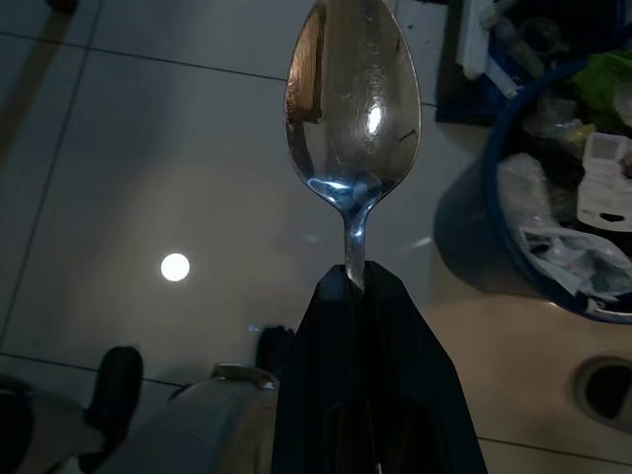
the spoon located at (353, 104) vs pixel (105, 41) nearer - the spoon located at (353, 104)
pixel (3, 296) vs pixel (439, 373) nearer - pixel (439, 373)
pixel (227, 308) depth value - 25.2 inches
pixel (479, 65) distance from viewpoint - 24.7 inches
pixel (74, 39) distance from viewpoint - 28.4 inches
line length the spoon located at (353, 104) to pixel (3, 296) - 29.5 inches
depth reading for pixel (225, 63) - 28.0 inches
